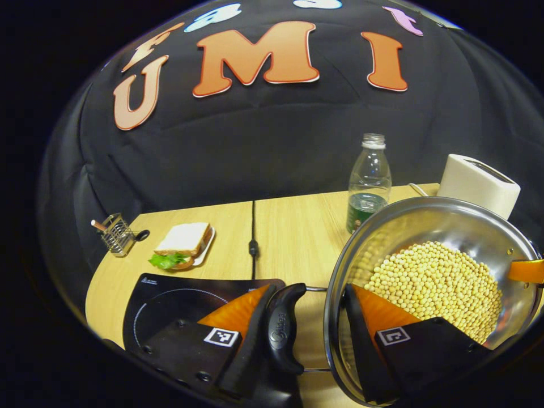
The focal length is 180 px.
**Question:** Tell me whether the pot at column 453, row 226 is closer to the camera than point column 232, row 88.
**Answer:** yes

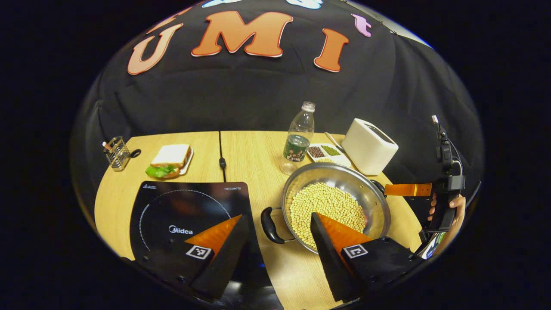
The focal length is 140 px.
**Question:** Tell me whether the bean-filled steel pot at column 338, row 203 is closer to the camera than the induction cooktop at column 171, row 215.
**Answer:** no

